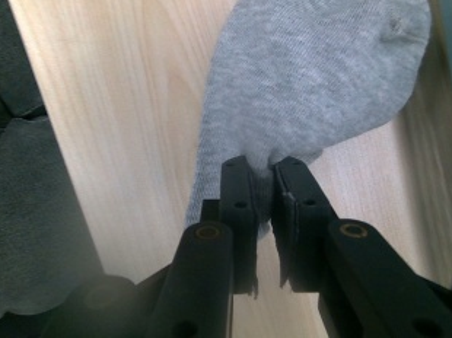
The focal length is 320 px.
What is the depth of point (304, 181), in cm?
9.1
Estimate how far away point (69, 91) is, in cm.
16.6
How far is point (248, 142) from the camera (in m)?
0.12
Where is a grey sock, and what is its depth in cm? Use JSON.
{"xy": [318, 56], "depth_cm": 11.0}
